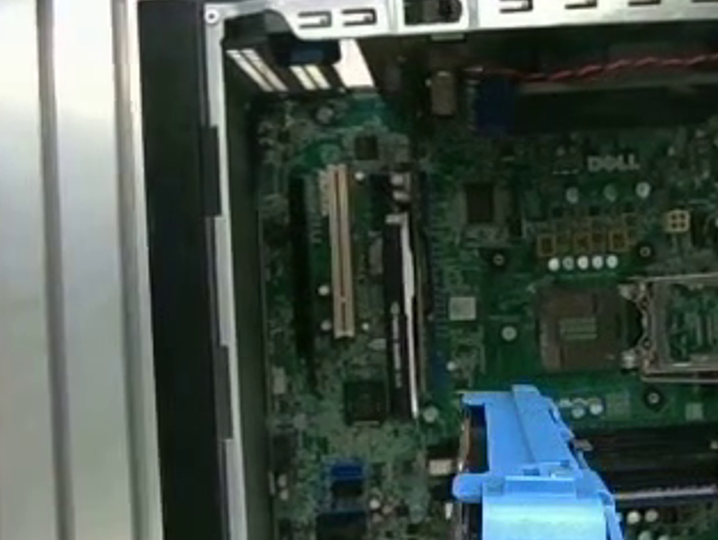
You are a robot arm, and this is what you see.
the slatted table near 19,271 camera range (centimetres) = 50
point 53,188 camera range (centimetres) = 51
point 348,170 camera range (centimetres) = 46
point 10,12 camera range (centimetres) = 51
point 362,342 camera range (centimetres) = 46
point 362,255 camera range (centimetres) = 46
